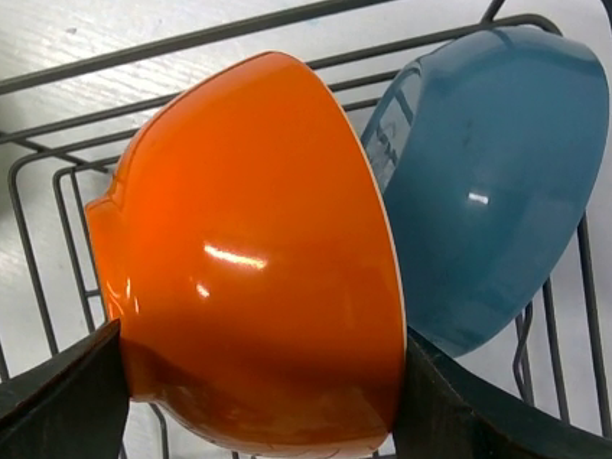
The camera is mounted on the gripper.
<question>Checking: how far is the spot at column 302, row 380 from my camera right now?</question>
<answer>11.7 centimeters</answer>
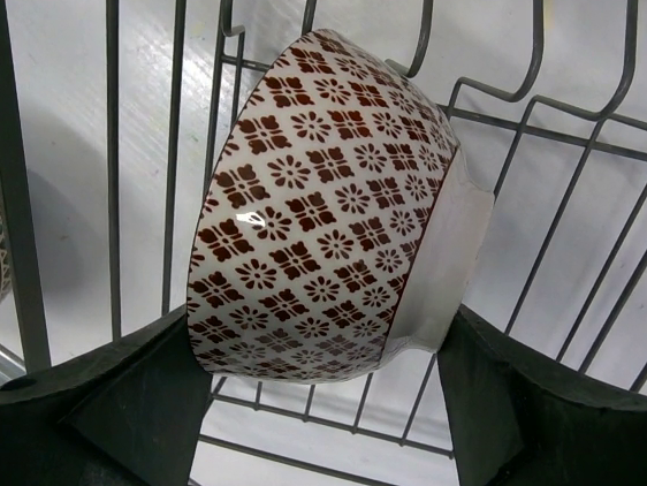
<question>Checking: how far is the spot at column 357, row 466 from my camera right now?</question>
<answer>31.3 centimeters</answer>
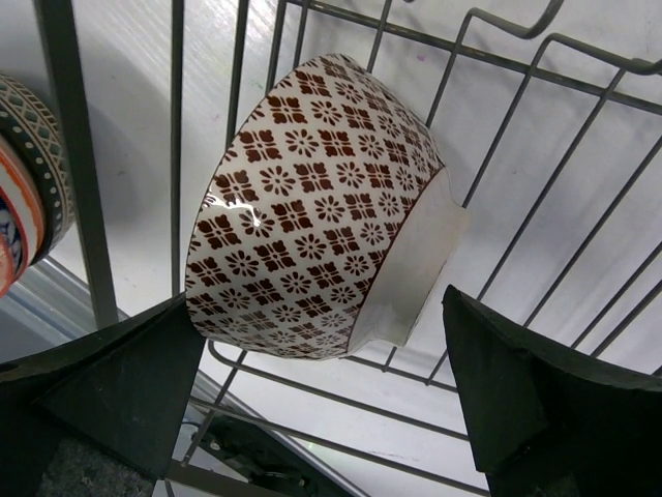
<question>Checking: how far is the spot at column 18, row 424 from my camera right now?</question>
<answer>6.3 centimeters</answer>
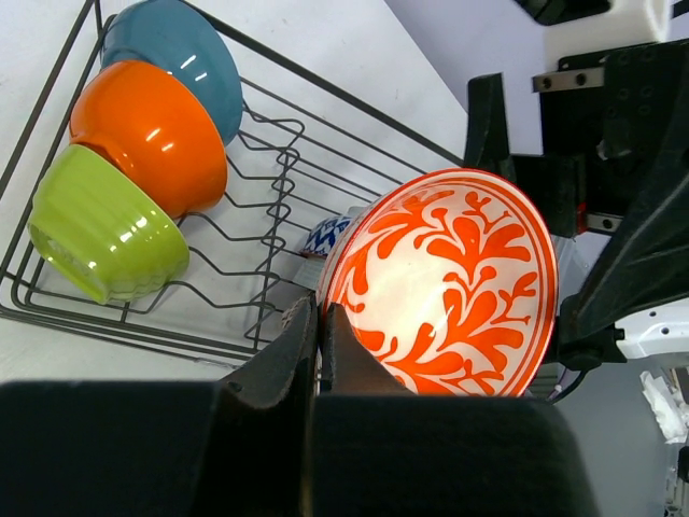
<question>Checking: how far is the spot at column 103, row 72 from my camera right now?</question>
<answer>27.3 centimeters</answer>
